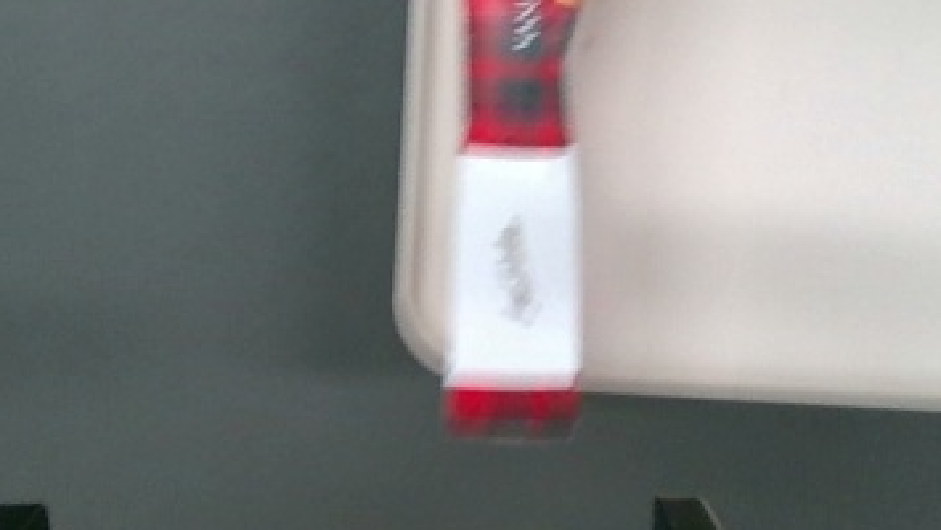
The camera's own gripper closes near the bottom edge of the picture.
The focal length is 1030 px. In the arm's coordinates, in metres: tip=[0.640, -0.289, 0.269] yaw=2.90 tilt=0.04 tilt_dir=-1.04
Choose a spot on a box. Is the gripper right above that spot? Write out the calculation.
Box: pixel (526, 70)
Spot straight below the gripper: (405, 221)
Gap right in the image ~ 0.041 m
Gap up in the image ~ 0.064 m
Image right, in the arm's axes = (cos(yaw), sin(yaw)) = (cos(2.90), sin(2.90)) = (-0.971, 0.239)
Image up, in the arm's axes = (-sin(yaw), cos(yaw)) = (-0.239, -0.971)
Move = gap right * image right + gap up * image up = 0.041 * (-0.971, 0.239) + 0.064 * (-0.239, -0.971) = (-0.055, -0.052) m
New position = tip + move = (0.640, -0.289) + (-0.055, -0.052) = (0.585, -0.341) m
Length of the move = sqrt((-0.055)**2 + (-0.052)**2) = 0.076 m
Lined up (within 0.02 m)? 0.076 >= 0.02, so no
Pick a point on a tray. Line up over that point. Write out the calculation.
Tray: pixel (891, 59)
Spot straight below the gripper: (405, 221)
Gap right in the image ~ 0.192 m
Gap up in the image ~ 0.063 m
Image right, in the arm's axes = (cos(yaw), sin(yaw)) = (cos(2.90), sin(2.90)) = (-0.971, 0.239)
Image up, in the arm's axes = (-sin(yaw), cos(yaw)) = (-0.239, -0.971)
Move = gap right * image right + gap up * image up = 0.192 * (-0.971, 0.239) + 0.063 * (-0.239, -0.971) = (-0.201, -0.015) m
New position = tip + move = (0.640, -0.289) + (-0.201, -0.015) = (0.439, -0.304) m
Length of the move = sqrt((-0.201)**2 + (-0.015)**2) = 0.202 m
Lined up before moving (within 0.02 m)? 0.202 >= 0.02, so no
